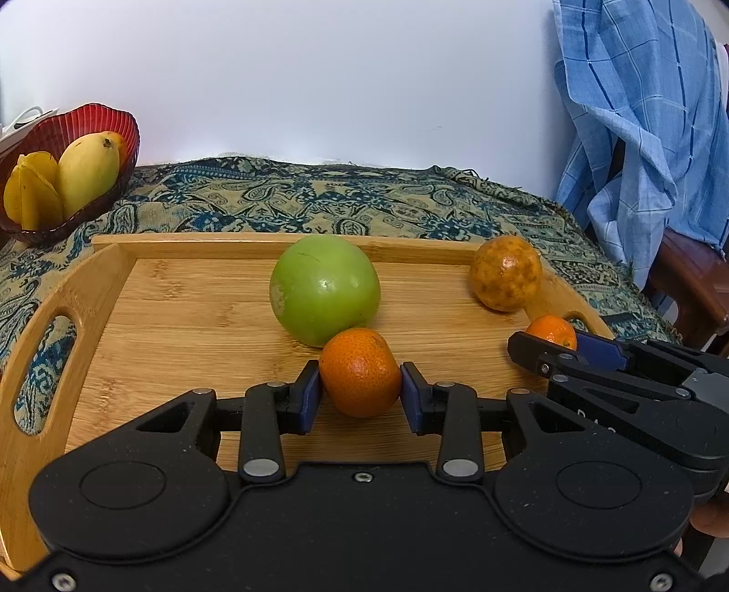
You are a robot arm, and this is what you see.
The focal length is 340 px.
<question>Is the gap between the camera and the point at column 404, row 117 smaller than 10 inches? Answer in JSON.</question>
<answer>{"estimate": false}</answer>
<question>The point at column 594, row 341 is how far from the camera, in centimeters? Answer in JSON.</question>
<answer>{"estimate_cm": 17.2}</answer>
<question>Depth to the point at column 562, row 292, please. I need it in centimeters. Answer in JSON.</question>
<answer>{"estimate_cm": 22.7}</answer>
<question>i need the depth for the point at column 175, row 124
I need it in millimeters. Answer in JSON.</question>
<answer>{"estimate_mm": 453}</answer>
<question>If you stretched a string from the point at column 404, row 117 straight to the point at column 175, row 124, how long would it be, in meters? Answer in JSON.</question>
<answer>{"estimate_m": 0.387}</answer>
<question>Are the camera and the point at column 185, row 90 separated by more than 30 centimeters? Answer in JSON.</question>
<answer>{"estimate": true}</answer>
